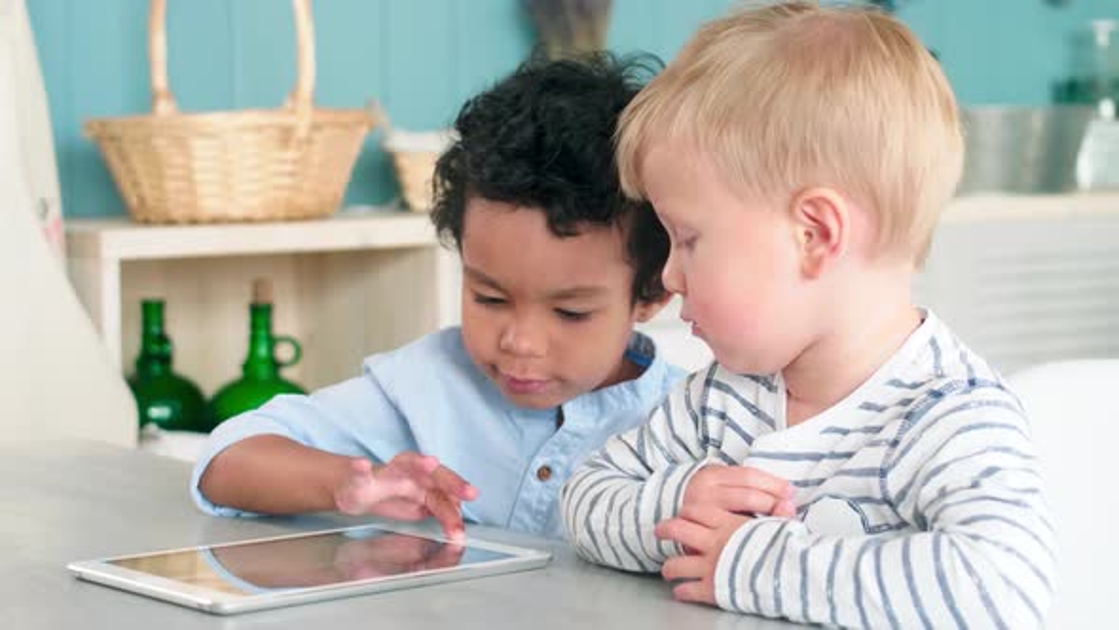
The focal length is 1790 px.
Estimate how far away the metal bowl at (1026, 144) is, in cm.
346.1
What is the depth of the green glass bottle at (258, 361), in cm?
268.4
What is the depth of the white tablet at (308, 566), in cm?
101.2
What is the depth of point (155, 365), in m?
2.643
